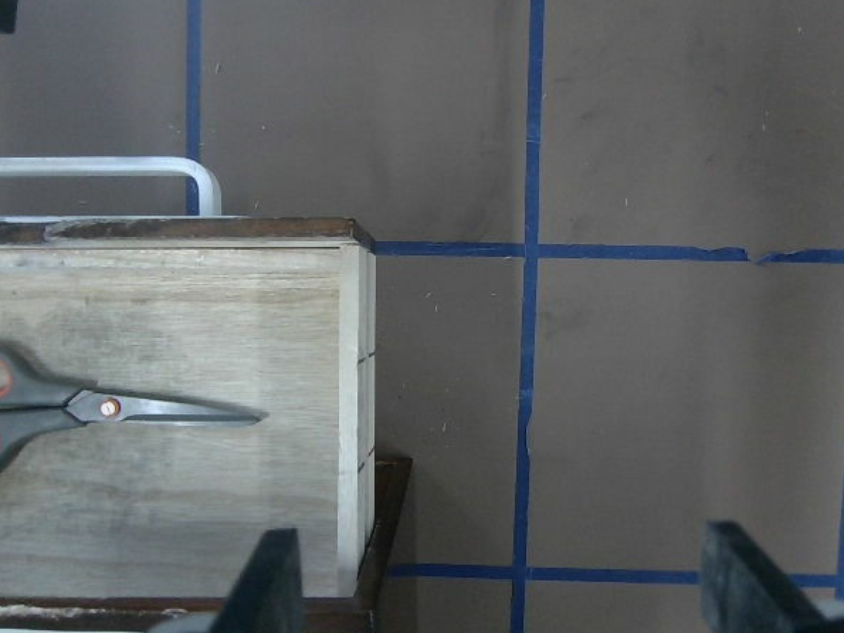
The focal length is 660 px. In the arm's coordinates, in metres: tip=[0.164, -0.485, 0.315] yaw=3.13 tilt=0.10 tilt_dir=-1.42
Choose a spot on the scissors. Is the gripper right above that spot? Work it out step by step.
Scissors: at (33, 403)
Spot straight below the gripper: (475, 379)
Offset right in the picture ≈ -0.240 m
Offset up in the picture ≈ 0.008 m, after correcting for the viewing angle (in raw pixels, the point is below the landing spot)
Picture right, in the arm's axes = (cos(yaw), sin(yaw)) = (cos(3.13), sin(3.13)) = (-1.000, 0.012)
Picture up, in the arm's axes = (-sin(yaw), cos(yaw)) = (-0.012, -1.000)
Move = offset right · picture right + offset up · picture up = -0.240 · (-1.000, 0.012) + 0.008 · (-0.012, -1.000) = (0.240, -0.011) m
Goal = tip + move = (0.164, -0.485) + (0.240, -0.011) = (0.404, -0.496) m
Length of the move = √(0.240² + (-0.011)²) = 0.240 m
Lined up (within 0.02 m)? 0.240 ≥ 0.02, so no
